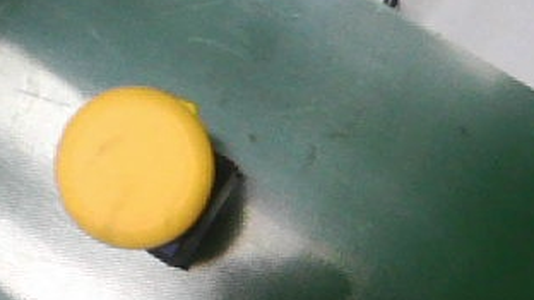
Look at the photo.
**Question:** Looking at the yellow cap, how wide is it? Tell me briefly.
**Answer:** Close to 3.8 centimeters.

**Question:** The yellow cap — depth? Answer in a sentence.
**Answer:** The yellow cap sits about 19.7 centimeters away.

